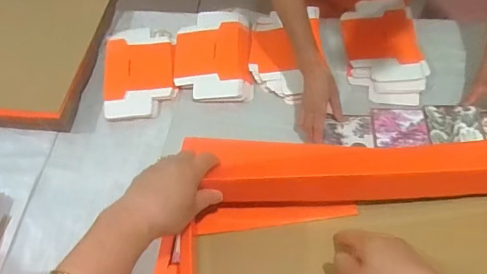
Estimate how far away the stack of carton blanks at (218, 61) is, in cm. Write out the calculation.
Edges: (213, 11), (213, 101)
Actual size ≈ 19.6 cm
Size in the image = 101 − 11 = 90 px
Focal length ≈ 440 px
Depth = focal length × actual size ÷ size in the image = 440 × 19.6 ÷ 90 = 95.8 cm
